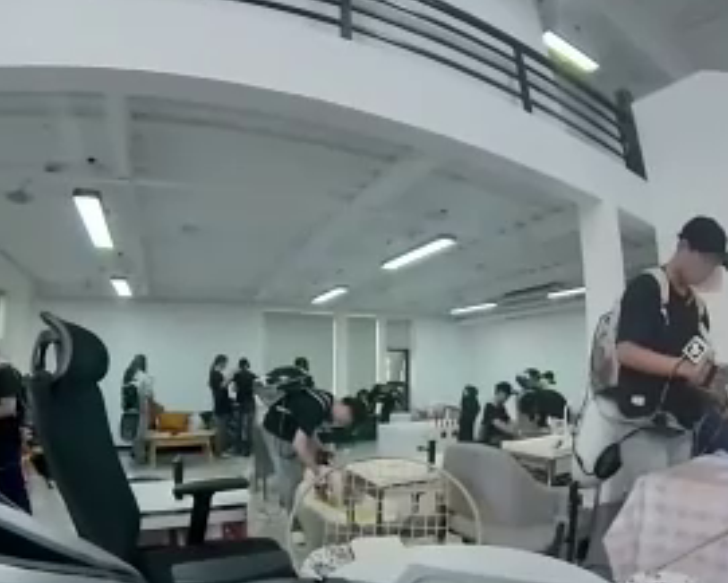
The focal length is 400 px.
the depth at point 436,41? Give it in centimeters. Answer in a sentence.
From the lens, point 436,41 is about 275.3 centimeters away.

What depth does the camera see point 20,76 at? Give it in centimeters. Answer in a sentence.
Along the camera's viewing axis, point 20,76 is 142.6 centimeters out.

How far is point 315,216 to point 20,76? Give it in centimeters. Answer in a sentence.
The distance from point 315,216 to point 20,76 is 284.0 centimeters.

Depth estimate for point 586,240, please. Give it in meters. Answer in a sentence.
The distance from the camera to point 586,240 is 3.185 meters.

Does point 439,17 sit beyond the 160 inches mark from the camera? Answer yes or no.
no

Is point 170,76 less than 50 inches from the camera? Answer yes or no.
no

